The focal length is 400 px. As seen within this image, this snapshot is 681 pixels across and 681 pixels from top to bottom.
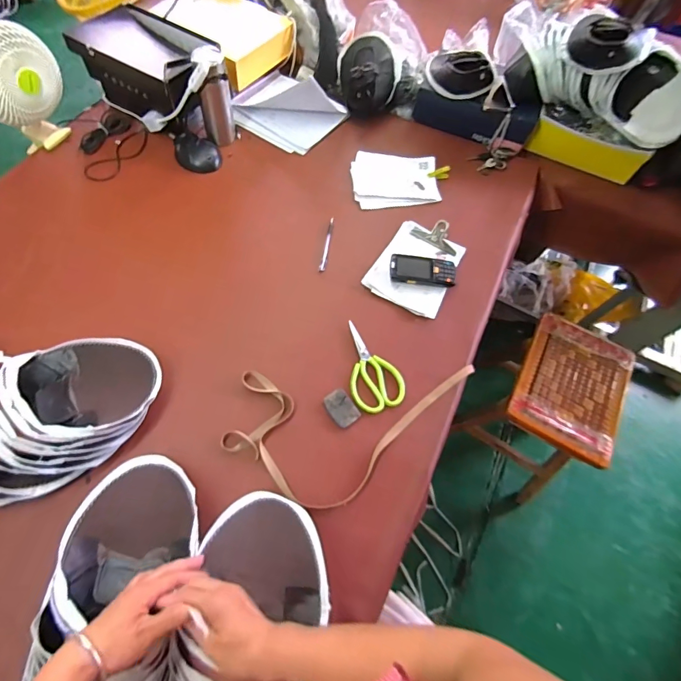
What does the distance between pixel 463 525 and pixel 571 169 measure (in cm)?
119.2

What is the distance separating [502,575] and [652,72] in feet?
4.883

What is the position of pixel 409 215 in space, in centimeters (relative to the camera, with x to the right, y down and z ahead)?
(17.1, -31.5, 99.5)

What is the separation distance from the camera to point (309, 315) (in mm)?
865

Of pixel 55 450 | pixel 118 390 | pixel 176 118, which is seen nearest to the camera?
pixel 55 450

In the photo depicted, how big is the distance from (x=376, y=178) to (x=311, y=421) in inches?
26.27

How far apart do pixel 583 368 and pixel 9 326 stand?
4.364ft

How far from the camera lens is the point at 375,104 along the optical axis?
3.719 feet

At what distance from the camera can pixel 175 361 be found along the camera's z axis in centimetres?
77.7

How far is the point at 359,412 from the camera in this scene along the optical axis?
0.784m

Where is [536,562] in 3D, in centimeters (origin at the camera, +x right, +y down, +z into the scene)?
(62.3, 70.5, 141.0)

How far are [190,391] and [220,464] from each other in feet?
0.502

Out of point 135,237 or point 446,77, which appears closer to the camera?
point 135,237

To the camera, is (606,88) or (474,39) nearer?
(606,88)

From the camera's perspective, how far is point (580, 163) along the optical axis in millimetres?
1114

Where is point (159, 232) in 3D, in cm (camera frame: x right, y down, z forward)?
(-41.1, -24.5, 86.3)

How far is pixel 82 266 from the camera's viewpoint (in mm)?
807

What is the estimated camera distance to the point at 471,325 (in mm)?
886

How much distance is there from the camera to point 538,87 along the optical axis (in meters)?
1.044

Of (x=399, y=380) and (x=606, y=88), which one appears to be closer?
(x=399, y=380)

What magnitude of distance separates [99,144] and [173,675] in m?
1.157

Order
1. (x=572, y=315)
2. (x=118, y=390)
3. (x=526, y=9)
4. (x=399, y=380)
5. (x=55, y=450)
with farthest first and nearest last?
(x=572, y=315) > (x=526, y=9) > (x=399, y=380) > (x=118, y=390) > (x=55, y=450)

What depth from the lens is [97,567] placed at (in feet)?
1.937
